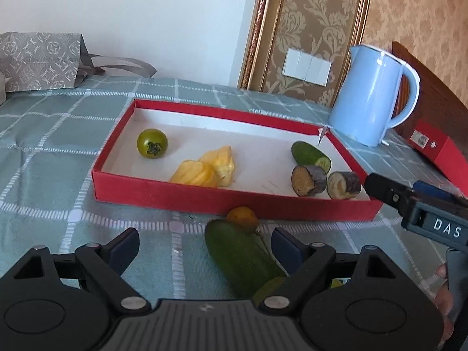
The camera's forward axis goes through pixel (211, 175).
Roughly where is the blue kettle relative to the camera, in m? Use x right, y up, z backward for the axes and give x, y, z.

(0.358, 0.136, -0.467)

